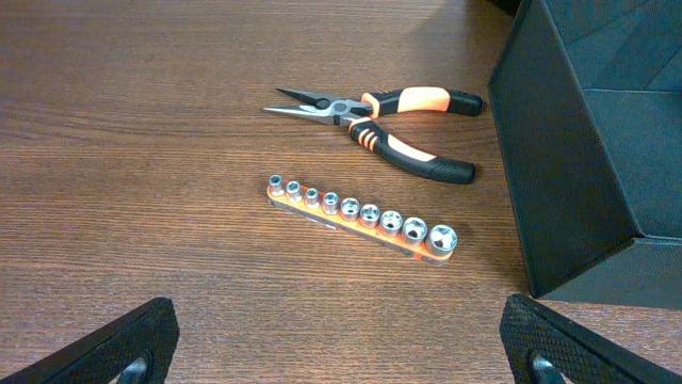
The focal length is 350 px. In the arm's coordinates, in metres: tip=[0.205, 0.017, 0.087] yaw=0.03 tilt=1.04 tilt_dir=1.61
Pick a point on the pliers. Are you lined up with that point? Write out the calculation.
Pliers: at (344, 112)
Going straight down, the gripper lands at: (343, 364)
Error right in the image ≈ 0.001 m
Error up in the image ≈ 0.169 m
Image right, in the arm's axes = (cos(yaw), sin(yaw)) = (cos(0.03), sin(0.03)) = (1.000, 0.030)
Image up, in the arm's axes = (-sin(yaw), cos(yaw)) = (-0.030, 1.000)
Move = error right × image right + error up × image up = 0.001 × (1.000, 0.030) + 0.169 × (-0.030, 1.000) = (-0.004, 0.169) m
Target = tip + move = (0.205, 0.017) + (-0.004, 0.169) = (0.201, 0.186) m
Distance to move = √((-0.004)² + 0.169²) = 0.169 m
Lined up (within 0.02 m)? 0.169 ≥ 0.02, so no
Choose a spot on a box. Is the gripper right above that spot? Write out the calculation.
Box: at (607, 59)
Going straight down, the gripper lands at: (343, 364)
Error right in the image ≈ 0.193 m
Error up in the image ≈ 0.194 m
Image right, in the arm's axes = (cos(yaw), sin(yaw)) = (cos(0.03), sin(0.03)) = (1.000, 0.030)
Image up, in the arm's axes = (-sin(yaw), cos(yaw)) = (-0.030, 1.000)
Move = error right × image right + error up × image up = 0.193 × (1.000, 0.030) + 0.194 × (-0.030, 1.000) = (0.187, 0.200) m
Target = tip + move = (0.205, 0.017) + (0.187, 0.200) = (0.392, 0.217) m
Distance to move = √(0.187² + 0.200²) = 0.274 m
Lined up (within 0.02 m)? 0.274 ≥ 0.02, so no
